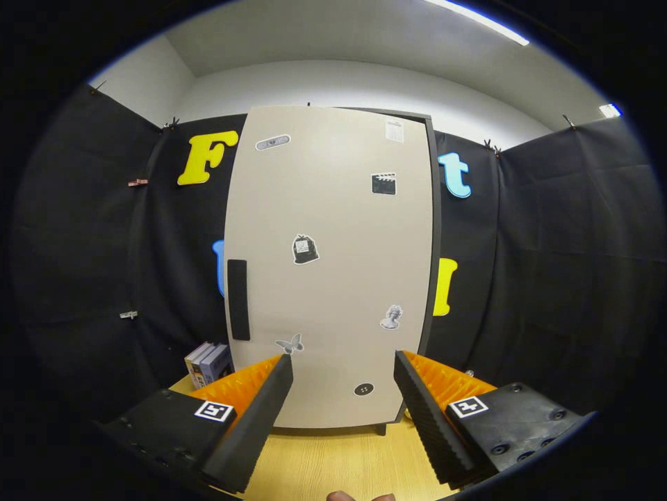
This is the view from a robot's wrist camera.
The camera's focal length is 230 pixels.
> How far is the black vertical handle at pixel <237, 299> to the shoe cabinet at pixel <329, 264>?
Looks like 161 millimeters.
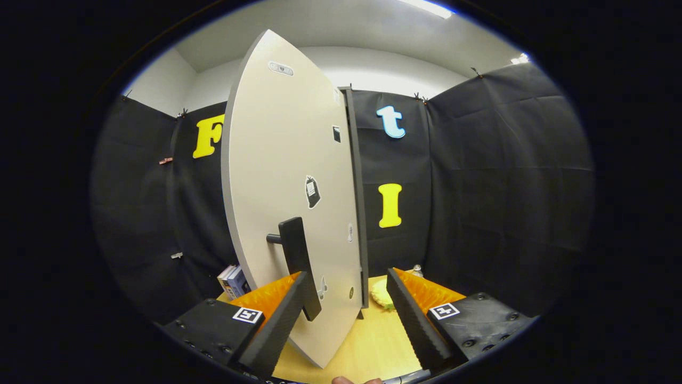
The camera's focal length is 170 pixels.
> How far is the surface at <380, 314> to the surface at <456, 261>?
Looks like 710 millimeters.
